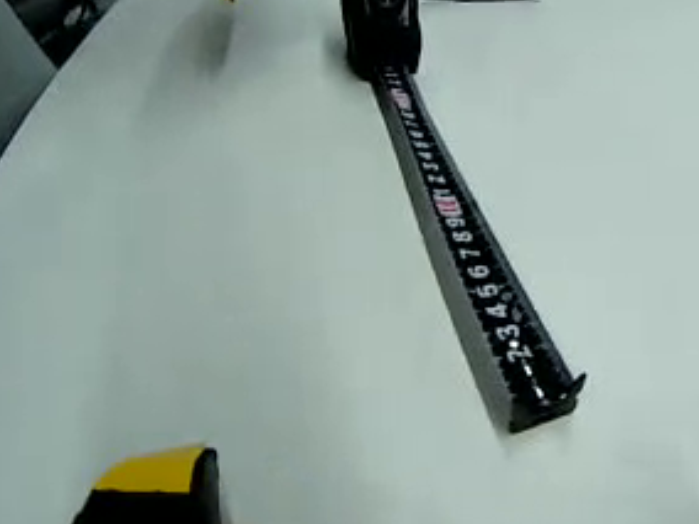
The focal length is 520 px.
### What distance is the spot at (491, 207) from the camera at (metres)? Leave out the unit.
0.234

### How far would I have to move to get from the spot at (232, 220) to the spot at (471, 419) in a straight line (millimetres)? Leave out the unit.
150

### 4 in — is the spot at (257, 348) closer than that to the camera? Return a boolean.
False

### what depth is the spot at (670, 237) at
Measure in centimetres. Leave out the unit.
20.3

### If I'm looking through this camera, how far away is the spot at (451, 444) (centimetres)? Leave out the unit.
16.4

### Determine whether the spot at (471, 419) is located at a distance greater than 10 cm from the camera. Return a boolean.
True

